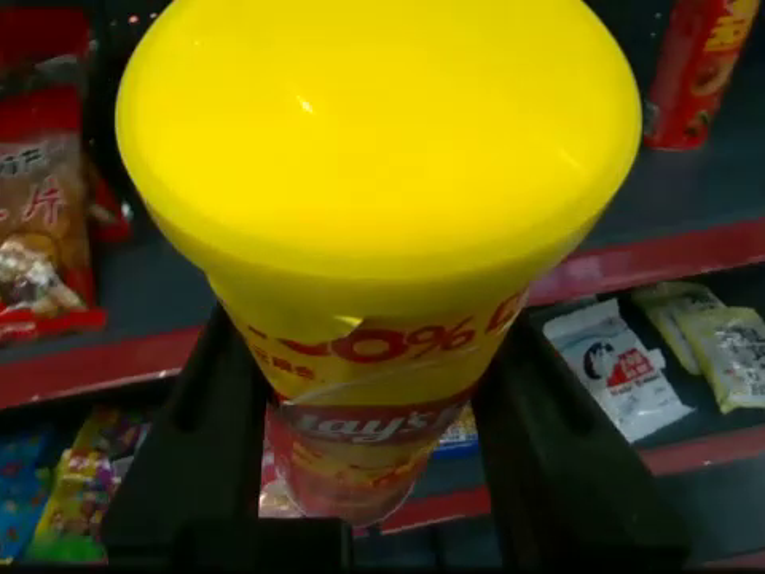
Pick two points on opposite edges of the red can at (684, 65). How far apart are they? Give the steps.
True size ≈ 6.8 cm
Endpoints: (661, 56), (727, 82)
Size in the image = sqrt((727 - 661)^2 + (82 - 56)^2) = 71 px
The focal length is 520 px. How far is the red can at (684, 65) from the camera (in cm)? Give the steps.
Distance from the camera = focal length * true size / size in the image = 520 * 6.8 / 71 = 49.8 cm
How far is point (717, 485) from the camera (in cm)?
101.8
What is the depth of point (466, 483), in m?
0.729
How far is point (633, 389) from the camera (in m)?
0.773
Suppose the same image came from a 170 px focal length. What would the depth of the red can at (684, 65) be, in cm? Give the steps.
Distance from the camera = focal length * true size / size in the image = 170 * 6.8 / 71 = 16.3 cm
